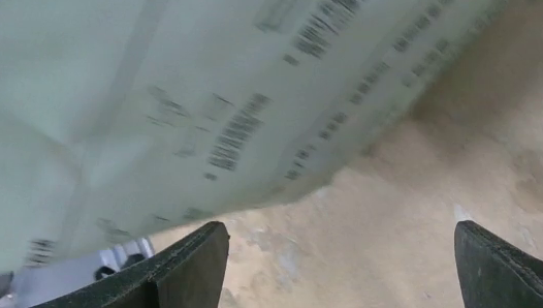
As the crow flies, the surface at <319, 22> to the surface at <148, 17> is 4 centimetres.
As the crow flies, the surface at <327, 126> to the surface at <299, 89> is 2 centimetres.
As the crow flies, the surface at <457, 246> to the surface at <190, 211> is 9 centimetres.
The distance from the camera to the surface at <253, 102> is 12 centimetres.
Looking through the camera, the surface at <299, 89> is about 13 centimetres away.
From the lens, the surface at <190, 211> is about 14 centimetres away.
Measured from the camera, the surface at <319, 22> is 11 centimetres away.
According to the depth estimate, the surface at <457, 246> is 14 centimetres from the camera.
